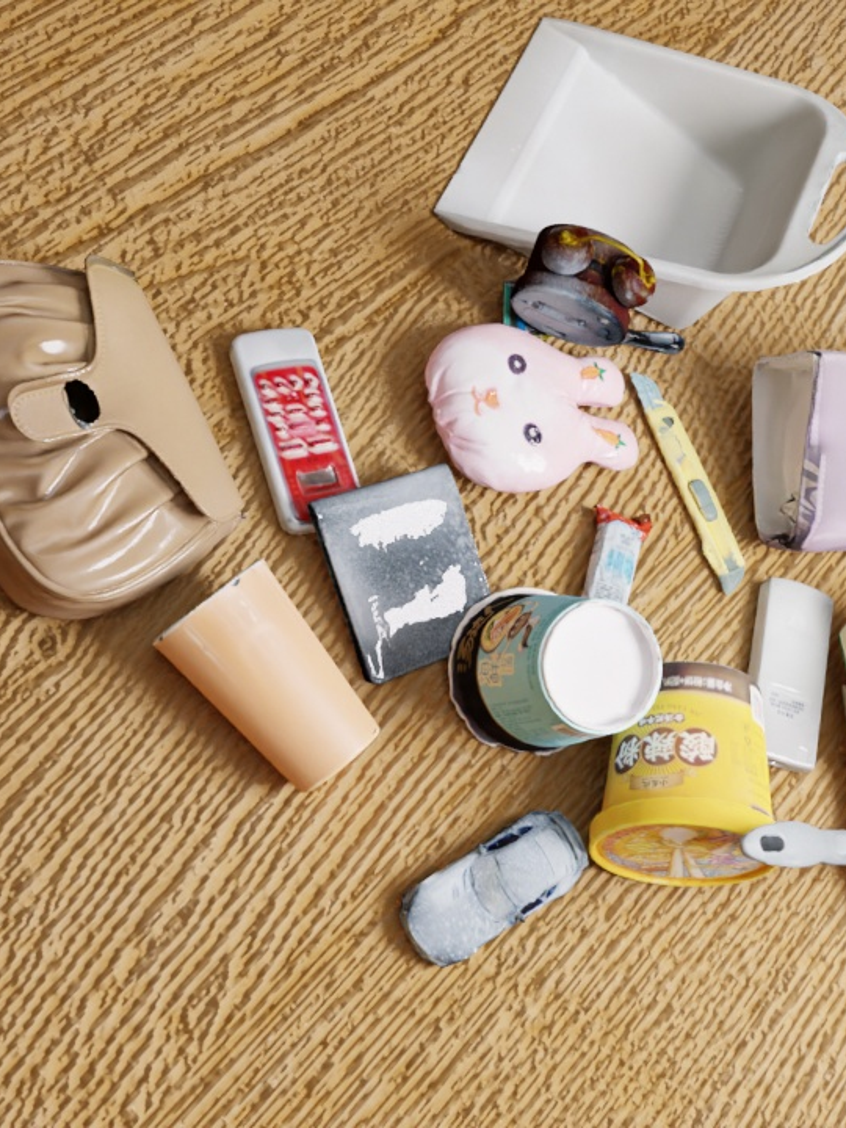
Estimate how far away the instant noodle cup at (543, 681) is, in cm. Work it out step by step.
Edges: (447, 670), (663, 671)
Actual span across the view ≈ 13.1 cm
Span in pixels = √((663 − 447)² + (671 − 670)²) = 216 px
Focal length ≈ 1440 px
Depth = focal length × actual span / span in pixels = 1440 × 13.1 / 216 = 87.3 cm
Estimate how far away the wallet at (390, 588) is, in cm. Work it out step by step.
Edges: (378, 482), (437, 662)
Actual span across the view ≈ 11.9 cm
Span in pixels = √((437 − 378)² + (662 − 482)²) = 189 px
Depth = focal length × actual span / span in pixels = 1440 × 11.9 / 189 = 90.7 cm
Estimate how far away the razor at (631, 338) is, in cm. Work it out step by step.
Edges: (502, 296), (682, 351)
Actual span across the view ≈ 13.5 cm
Span in pixels = √((682 − 502)² + (351 − 296)²) = 188 px
Depth = focal length × actual span / span in pixels = 1440 × 13.5 / 188 = 103.4 cm
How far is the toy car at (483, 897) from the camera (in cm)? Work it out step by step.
Edges: (411, 942), (577, 831)
Actual span across the view ≈ 12.1 cm
Span in pixels = √((577 − 411)² + (942 − 831)²) = 200 px
Depth = focal length × actual span / span in pixels = 1440 × 12.1 / 200 = 87.1 cm
